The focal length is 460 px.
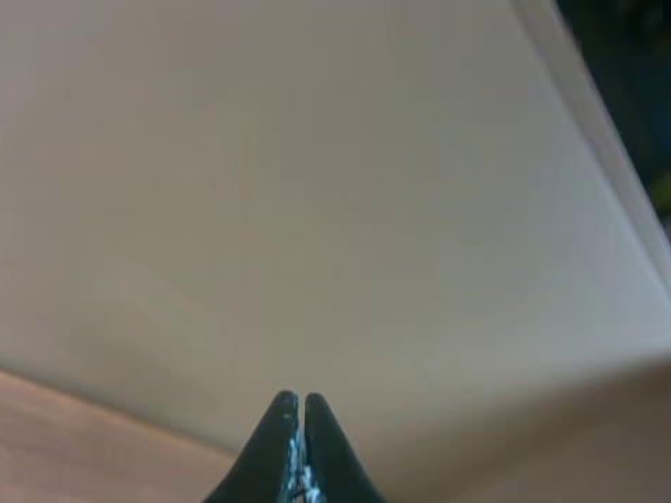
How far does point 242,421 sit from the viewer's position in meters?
0.780

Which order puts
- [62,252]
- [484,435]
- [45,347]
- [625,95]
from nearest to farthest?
1. [62,252]
2. [45,347]
3. [484,435]
4. [625,95]

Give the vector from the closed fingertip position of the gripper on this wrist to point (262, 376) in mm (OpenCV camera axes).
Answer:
(-111, 166, 624)

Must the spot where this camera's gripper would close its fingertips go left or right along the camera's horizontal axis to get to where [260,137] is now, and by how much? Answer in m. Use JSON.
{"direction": "left", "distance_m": 0.074}

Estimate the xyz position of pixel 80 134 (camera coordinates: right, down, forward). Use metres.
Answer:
(-0.257, -0.117, 0.437)

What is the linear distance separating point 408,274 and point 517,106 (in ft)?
0.833

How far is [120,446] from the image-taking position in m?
0.654

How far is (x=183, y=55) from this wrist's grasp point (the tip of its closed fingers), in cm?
41.1

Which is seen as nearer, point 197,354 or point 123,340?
point 123,340

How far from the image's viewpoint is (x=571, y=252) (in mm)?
696

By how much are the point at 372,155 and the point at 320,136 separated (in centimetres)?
6.7

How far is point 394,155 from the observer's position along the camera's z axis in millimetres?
532

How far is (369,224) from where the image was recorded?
583 mm

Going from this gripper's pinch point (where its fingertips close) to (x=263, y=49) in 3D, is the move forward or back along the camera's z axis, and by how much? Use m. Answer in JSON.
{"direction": "forward", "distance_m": 0.334}

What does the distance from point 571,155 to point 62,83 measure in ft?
1.929

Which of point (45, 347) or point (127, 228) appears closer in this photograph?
point (127, 228)

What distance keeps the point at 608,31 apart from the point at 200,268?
239.4 centimetres

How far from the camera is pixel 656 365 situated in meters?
0.941

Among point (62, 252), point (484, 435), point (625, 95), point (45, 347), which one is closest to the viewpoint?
point (62, 252)

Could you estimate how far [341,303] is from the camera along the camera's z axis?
2.157ft

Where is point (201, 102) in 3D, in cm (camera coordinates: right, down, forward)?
(-13.4, -14.9, 44.6)

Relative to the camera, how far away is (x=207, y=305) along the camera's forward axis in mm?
607

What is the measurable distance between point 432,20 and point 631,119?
251.4 centimetres

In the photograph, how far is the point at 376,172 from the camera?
539mm

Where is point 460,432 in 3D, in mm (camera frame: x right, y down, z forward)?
(256, 373, 947)

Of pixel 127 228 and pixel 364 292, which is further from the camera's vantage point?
pixel 364 292

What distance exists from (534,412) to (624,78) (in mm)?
2073
